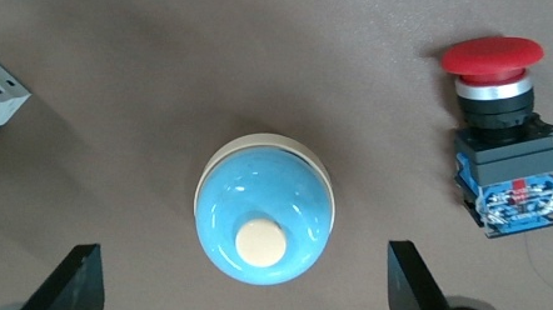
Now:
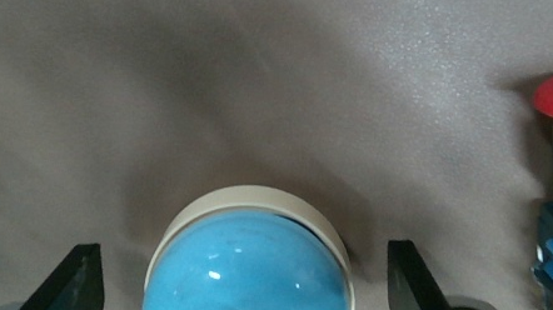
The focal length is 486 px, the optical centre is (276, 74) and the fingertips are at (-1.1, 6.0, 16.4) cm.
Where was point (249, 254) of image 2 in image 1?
[262, 173]
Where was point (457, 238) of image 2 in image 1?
[401, 159]
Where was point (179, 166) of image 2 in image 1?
[210, 124]
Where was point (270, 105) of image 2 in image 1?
[269, 78]
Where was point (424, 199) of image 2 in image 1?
[377, 134]
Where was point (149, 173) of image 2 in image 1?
[190, 130]
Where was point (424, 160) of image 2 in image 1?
[376, 108]
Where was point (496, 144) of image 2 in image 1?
[423, 94]
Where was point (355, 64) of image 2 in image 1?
[325, 47]
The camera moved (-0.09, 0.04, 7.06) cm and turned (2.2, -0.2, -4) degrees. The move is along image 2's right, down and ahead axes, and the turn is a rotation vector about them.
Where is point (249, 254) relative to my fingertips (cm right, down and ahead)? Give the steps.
In image 1: (262, 173)
Lens distortion: small
With the camera's turn undone = (262, 173) rotated by (-2.2, 0.2, 4) degrees = (256, 191)
Parallax in y = 191 - 254 = -63 px
Pixels from centre = 191 - 74 = 117 px
Depth = (focal length * move down - pixels from centre * move ahead) / parallax = (486 * 0.04 - 117 * 7.06) / (-63) = (19.44 - 826.02) / (-63) = -806.58 / (-63) = 12.8 cm
Right of the camera = (x - centre x) * depth / focal length = (249 - 276) * 12.8 / 486 = -0.7 cm
Down from the camera = (y - centre y) * depth / focal length = (254 - 74) * 12.8 / 486 = 4.7 cm
Offset = (right, down, depth) - fingertips = (-0.7, 4.7, 12.8) - (-1.1, 6.0, 16.4) = (0.4, -1.3, -3.6) cm
If I closed now, would that point be between the fingertips? maybe
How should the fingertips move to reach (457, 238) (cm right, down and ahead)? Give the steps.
In image 1: (401, 159)
Lens distortion: small
With the camera's turn undone = (401, 159) rotated by (-2.2, 0.2, 4) degrees = (397, 187)
Parallax in x = 397 - 457 = -60 px
Pixels from centre = 397 - 276 = 121 px
Depth = (focal length * move right - pixels from centre * move ahead) / parallax = (486 * (-0.09) - 121 * 7.06) / (-60) = (-43.74 - 854.26) / (-60) = -898 / (-60) = 15.0 cm
Right of the camera = (x - centre x) * depth / focal length = (457 - 276) * 15.0 / 486 = 5.6 cm
Down from the camera = (y - centre y) * depth / focal length = (238 - 74) * 15.0 / 486 = 5.1 cm
Offset = (right, down, depth) - fingertips = (5.6, 5.1, 15.0) - (-1.1, 6.0, 16.4) = (6.7, -0.9, -1.4) cm
If I closed now, would that point be between the fingertips? no
